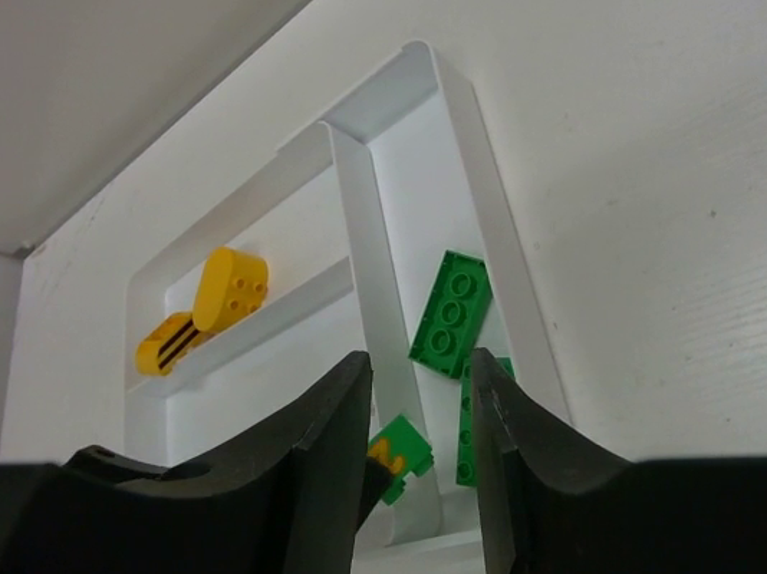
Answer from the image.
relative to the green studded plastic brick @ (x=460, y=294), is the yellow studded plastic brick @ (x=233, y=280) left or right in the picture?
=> Left
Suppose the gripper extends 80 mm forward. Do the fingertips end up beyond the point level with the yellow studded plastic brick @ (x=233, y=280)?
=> No
